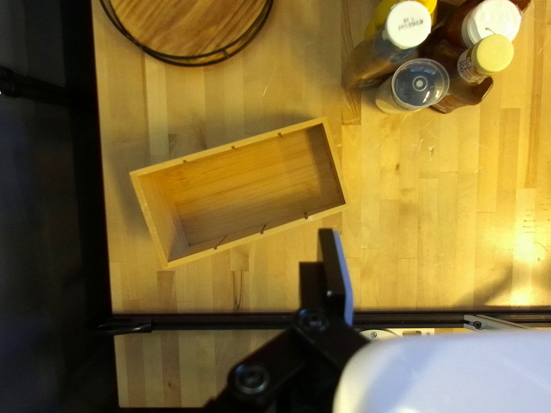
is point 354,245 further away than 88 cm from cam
no
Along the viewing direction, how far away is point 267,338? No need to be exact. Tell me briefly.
About 63 cm.
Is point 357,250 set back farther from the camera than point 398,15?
yes
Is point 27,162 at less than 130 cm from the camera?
yes
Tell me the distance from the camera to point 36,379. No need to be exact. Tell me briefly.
About 67 cm from the camera.
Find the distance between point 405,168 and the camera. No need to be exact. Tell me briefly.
Approximately 60 cm.
